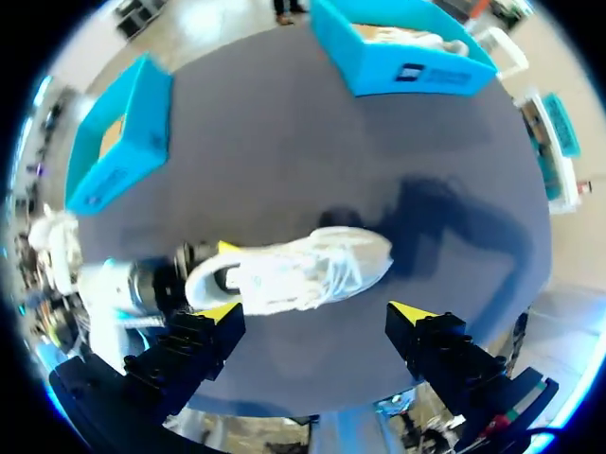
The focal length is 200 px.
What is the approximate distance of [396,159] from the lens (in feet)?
1.043

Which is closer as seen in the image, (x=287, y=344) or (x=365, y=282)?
(x=365, y=282)

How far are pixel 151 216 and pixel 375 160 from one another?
1.515 ft

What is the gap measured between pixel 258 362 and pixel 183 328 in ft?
1.111

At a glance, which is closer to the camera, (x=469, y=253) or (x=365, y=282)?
(x=365, y=282)

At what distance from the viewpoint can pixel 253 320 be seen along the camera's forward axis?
12.54 inches

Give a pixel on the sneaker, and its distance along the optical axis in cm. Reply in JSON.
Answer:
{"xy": [293, 274], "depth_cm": 23.0}

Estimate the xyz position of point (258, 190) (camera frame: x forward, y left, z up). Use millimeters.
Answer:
(318, 97, 70)

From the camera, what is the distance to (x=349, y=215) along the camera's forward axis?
12.54 inches

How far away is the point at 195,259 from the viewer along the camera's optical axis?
10.35 inches

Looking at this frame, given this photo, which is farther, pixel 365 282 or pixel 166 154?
pixel 166 154

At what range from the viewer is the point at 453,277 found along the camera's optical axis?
319mm

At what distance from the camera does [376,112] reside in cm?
31.7

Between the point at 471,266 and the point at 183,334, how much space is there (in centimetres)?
45.7

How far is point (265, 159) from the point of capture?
1.044 feet

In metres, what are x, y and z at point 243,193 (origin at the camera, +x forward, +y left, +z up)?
(0.318, 0.123, 0.067)

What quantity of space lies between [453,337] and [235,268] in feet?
0.926

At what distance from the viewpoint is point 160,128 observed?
0.941 feet
